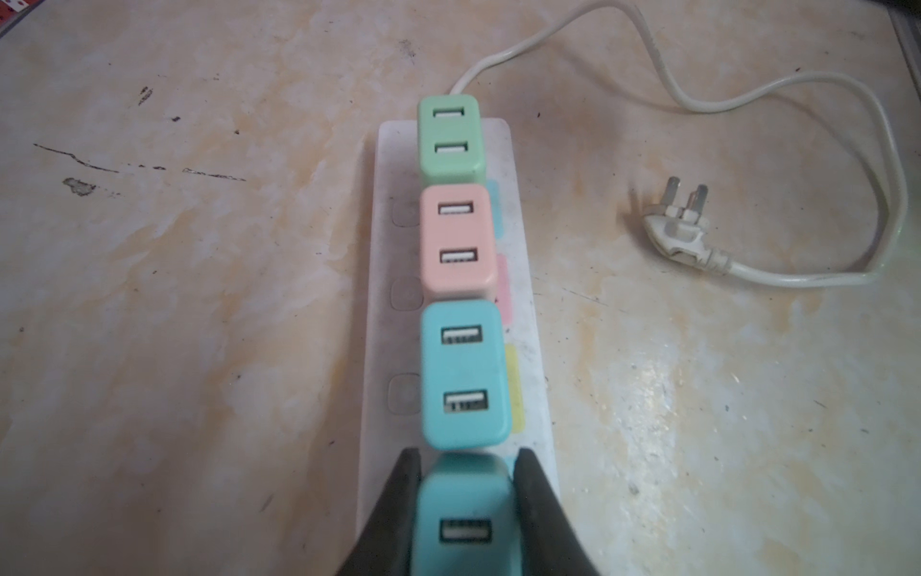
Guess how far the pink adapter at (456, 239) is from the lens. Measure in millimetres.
It's about 109 millimetres away.
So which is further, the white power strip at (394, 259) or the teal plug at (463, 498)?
Probably the white power strip.
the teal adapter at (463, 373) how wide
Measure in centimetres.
I'd put it at 2.4 centimetres.
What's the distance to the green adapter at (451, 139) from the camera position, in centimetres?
The depth is 12.3 centimetres.
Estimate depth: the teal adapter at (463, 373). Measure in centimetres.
I'd say 9.3 centimetres.
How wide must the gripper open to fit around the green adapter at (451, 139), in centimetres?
Around 2.5 centimetres, I'd say.
